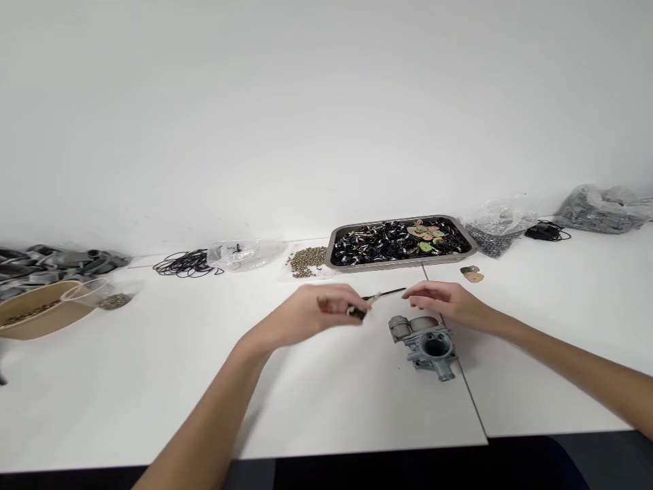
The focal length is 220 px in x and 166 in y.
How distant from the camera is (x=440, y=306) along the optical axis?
0.828 feet

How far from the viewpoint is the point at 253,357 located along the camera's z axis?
0.763 feet

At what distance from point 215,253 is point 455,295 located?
0.547 m

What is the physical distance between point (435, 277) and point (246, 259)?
1.432 feet

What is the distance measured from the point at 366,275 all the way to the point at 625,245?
1.816 feet

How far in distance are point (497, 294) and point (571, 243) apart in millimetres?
275

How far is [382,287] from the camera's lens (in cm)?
38.7

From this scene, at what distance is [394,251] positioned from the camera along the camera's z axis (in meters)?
0.428

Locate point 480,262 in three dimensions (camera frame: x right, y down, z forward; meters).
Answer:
(0.314, 0.048, 0.387)

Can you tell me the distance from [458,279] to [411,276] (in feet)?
0.294

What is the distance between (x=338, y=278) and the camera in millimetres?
453

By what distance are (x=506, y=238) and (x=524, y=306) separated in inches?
7.34

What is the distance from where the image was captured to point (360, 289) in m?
0.393

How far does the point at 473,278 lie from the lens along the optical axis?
360 mm

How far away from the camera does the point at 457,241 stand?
0.419 metres

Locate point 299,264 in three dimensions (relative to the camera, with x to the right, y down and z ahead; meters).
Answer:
(-0.060, 0.061, 0.542)

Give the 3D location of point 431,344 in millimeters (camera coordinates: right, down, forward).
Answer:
(125, 159, 239)

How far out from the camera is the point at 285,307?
0.812ft
